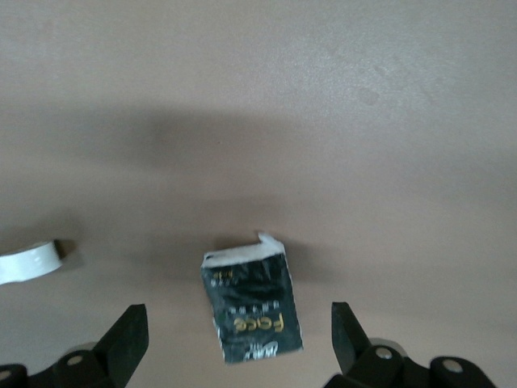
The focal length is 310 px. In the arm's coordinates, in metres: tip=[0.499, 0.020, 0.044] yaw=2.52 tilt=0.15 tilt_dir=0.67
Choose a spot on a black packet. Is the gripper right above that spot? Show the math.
Black packet: at (252, 311)
Going straight down, the gripper lands at: (243, 287)
Offset right in the picture ≈ 0.005 m
Offset up in the picture ≈ -0.016 m
Picture right, in the arm's axes = (cos(yaw), sin(yaw)) = (cos(2.52), sin(2.52)) = (-0.813, 0.582)
Picture up, in the arm's axes = (-sin(yaw), cos(yaw)) = (-0.582, -0.813)
Move = offset right * picture right + offset up * picture up = 0.005 * (-0.813, 0.582) + (-0.016) * (-0.582, -0.813) = (0.005, 0.016) m
New position = tip + move = (0.499, 0.020) + (0.005, 0.016) = (0.504, 0.036) m
Length of the move = sqrt(0.005^2 + 0.016^2) = 0.017 m
Lined up (within 0.02 m)? 0.017 < 0.02, so yes
